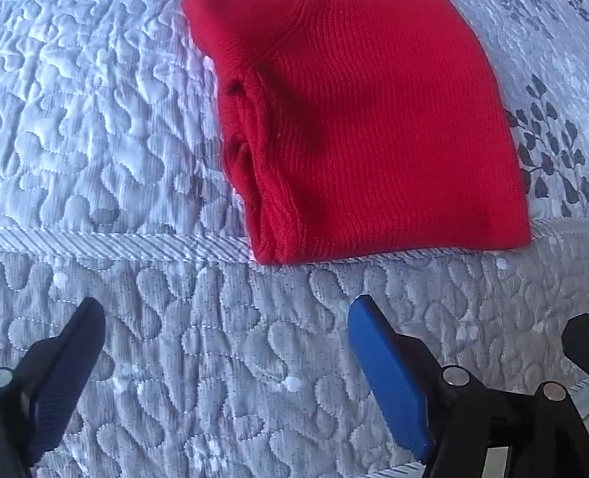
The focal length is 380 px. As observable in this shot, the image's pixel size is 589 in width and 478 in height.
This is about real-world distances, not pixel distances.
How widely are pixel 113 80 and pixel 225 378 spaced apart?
0.724 feet

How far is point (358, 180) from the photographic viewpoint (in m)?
0.233

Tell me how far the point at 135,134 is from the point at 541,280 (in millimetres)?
336

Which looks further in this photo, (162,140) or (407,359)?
(162,140)

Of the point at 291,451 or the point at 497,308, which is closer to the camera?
the point at 291,451

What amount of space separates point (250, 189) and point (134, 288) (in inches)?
3.58

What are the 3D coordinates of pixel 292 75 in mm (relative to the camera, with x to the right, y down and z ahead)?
(1, -101, 221)

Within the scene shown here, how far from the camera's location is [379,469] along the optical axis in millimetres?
211

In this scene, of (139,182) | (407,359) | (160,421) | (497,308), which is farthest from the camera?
(497,308)

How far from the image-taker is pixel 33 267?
0.186m

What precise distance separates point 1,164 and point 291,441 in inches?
10.24

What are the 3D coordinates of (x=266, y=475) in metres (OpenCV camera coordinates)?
(-0.010, 0.142, 0.194)

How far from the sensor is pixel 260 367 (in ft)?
0.684

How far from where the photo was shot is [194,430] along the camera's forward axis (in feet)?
0.630

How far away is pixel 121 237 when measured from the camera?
0.682 ft

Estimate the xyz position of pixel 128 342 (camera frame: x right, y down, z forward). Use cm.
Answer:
(-9.1, 6.1, 19.4)

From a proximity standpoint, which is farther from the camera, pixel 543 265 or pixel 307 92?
pixel 543 265

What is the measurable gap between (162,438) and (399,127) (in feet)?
0.805

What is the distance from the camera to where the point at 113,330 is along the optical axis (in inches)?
7.59

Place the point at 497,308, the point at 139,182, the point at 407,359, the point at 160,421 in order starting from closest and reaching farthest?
1. the point at 407,359
2. the point at 160,421
3. the point at 139,182
4. the point at 497,308

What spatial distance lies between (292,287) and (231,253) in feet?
0.137

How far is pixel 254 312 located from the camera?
0.709 feet

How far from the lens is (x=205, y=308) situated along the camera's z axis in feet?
0.690
